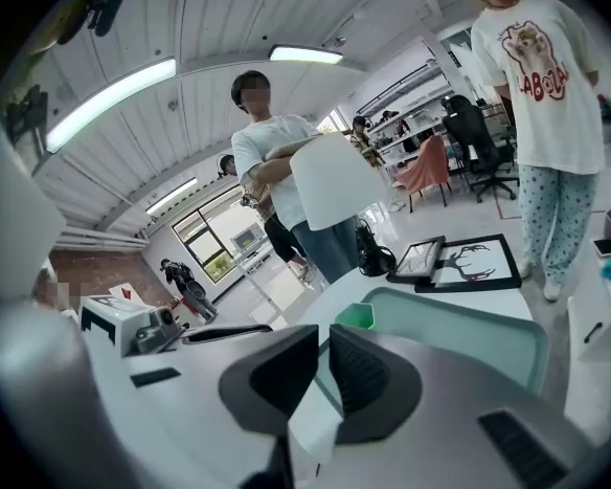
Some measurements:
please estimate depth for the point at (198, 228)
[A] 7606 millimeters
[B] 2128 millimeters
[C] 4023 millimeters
[C]
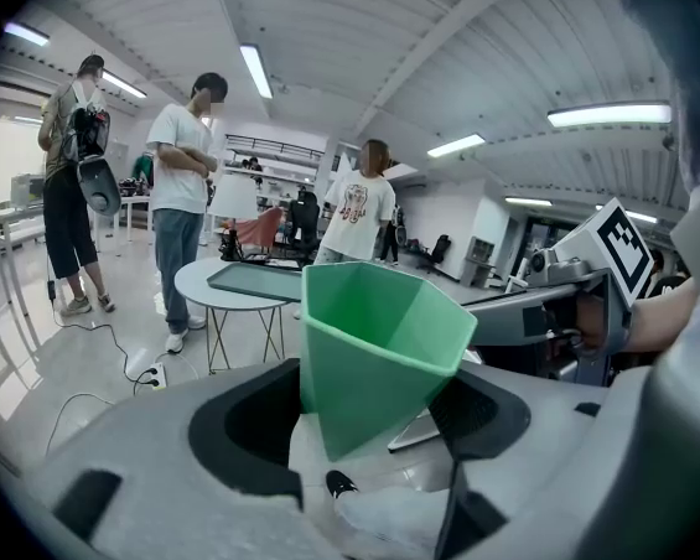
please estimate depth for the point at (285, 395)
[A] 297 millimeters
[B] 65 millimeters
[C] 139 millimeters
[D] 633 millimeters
[B]
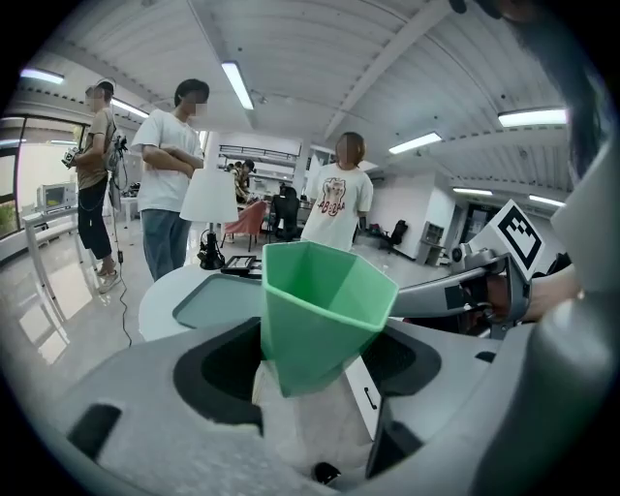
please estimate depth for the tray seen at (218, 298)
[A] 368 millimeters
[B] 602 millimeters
[A]
